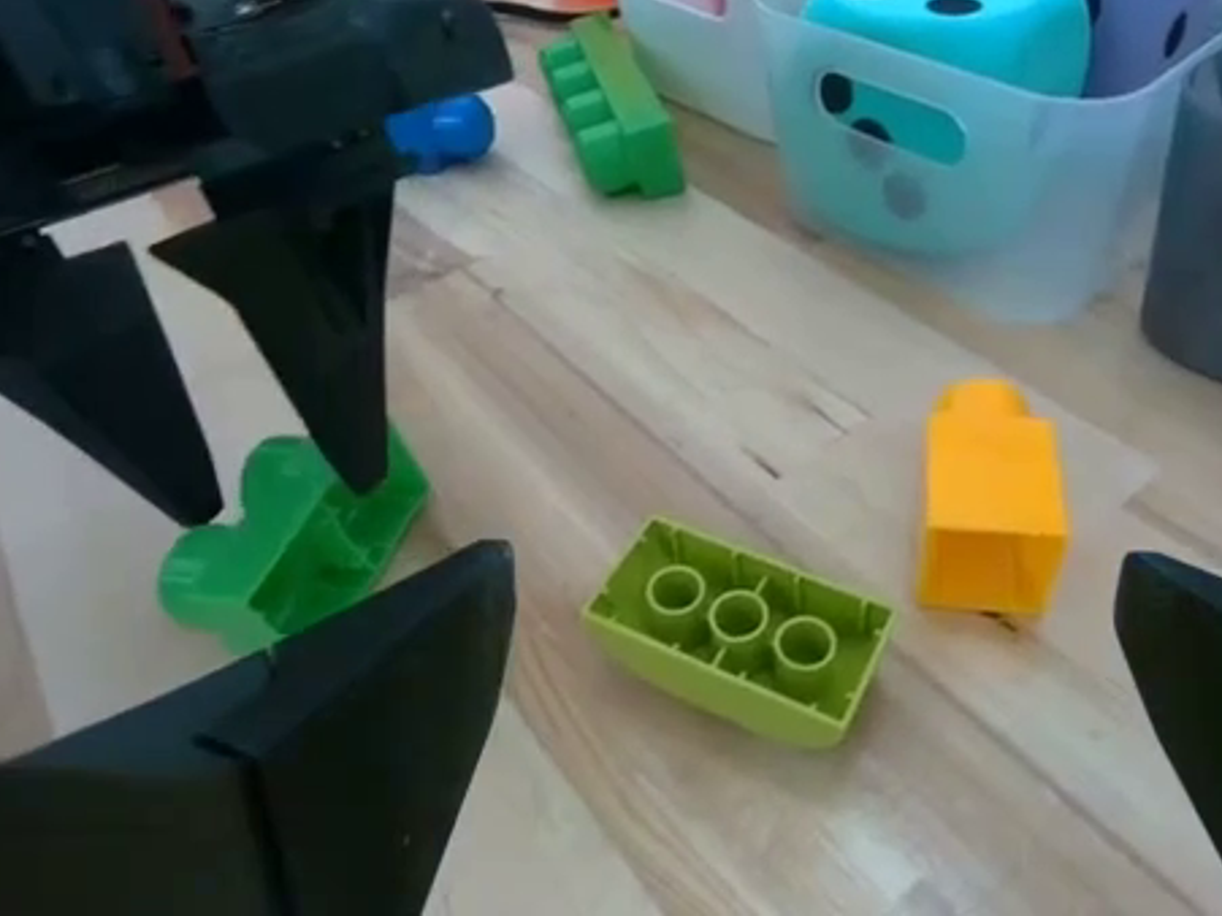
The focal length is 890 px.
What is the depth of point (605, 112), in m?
0.373
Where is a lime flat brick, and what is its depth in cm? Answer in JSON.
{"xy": [741, 630], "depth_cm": 20.2}
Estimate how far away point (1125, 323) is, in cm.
29.2
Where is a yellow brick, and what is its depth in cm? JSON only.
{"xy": [990, 502], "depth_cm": 20.3}
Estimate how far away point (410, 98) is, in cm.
15.1
